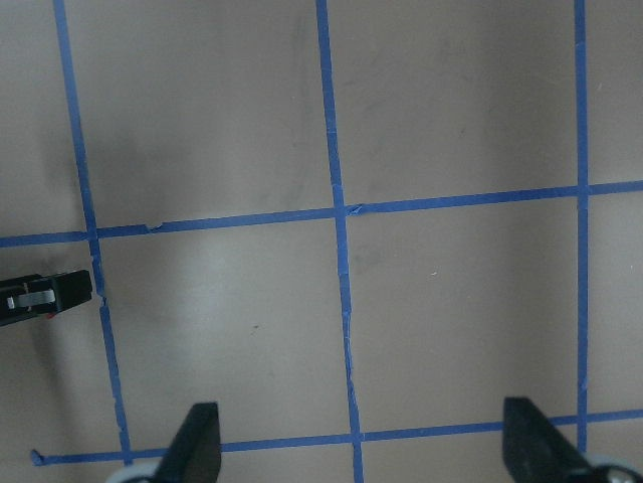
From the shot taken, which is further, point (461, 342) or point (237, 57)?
point (461, 342)

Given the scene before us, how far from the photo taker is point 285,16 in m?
0.431

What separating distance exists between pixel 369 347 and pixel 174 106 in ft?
0.997

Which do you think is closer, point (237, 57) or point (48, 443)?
point (237, 57)

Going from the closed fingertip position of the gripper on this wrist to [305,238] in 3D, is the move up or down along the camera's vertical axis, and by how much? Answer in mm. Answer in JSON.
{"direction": "up", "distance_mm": 62}

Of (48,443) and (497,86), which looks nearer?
(497,86)

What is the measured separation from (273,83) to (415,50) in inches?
5.35

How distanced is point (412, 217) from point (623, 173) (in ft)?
0.680

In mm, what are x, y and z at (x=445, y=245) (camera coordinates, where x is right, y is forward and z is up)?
(121, 460, -2)

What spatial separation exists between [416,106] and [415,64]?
0.123 ft

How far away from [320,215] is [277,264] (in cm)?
6.4

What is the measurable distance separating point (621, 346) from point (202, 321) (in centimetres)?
42.6

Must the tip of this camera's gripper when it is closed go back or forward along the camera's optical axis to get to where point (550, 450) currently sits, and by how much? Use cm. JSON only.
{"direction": "back", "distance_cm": 4.5}

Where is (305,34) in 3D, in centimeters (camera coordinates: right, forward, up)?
(-1.6, 43.3, 19.4)

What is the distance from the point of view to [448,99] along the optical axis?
441 millimetres

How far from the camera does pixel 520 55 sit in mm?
435

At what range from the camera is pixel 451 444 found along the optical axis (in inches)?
19.25

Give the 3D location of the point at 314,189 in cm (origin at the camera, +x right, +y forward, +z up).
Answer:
(-0.8, 45.3, 5.2)

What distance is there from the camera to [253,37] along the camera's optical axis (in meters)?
0.434

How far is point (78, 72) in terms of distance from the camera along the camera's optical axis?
0.439 meters

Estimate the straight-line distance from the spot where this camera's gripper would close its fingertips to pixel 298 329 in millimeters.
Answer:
315

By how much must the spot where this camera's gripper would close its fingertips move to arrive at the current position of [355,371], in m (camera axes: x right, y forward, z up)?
(0.021, 0.318, -0.074)

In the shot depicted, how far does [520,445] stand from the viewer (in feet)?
0.435

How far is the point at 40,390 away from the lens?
478 mm

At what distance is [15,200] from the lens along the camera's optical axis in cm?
45.5
